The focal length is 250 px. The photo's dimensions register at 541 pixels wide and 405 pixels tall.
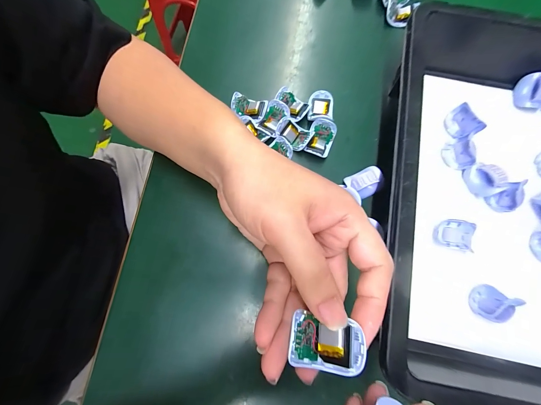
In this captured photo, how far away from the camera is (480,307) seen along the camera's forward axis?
0.819 feet

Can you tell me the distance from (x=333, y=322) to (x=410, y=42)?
0.876 feet

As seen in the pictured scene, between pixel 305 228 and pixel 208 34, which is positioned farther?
pixel 208 34

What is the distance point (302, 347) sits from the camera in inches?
5.67

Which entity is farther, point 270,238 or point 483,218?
point 483,218

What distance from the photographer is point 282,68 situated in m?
0.333

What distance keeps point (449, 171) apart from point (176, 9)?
95.4 centimetres

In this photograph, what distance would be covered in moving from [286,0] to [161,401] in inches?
20.87

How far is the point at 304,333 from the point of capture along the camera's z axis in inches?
5.79

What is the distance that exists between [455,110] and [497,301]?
211 millimetres

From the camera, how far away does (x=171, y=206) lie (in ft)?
1.020

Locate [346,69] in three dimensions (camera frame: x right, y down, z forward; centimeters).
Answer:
(9.8, -17.1, 32.5)

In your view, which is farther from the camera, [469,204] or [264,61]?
[264,61]

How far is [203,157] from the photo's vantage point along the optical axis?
0.651ft

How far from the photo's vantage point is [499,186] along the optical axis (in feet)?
0.861

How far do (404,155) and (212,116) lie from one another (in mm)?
167

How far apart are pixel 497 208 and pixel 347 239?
23.3cm

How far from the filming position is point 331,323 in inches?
5.79

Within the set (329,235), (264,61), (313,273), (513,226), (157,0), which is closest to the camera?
(313,273)

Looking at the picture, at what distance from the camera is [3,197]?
0.293 metres

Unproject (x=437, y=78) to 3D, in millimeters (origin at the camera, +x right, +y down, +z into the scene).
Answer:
(214, -160, 325)

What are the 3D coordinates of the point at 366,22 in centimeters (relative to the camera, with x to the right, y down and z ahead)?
(13.4, -25.2, 35.5)

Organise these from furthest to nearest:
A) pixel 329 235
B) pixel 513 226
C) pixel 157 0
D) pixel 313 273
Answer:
pixel 157 0
pixel 513 226
pixel 329 235
pixel 313 273
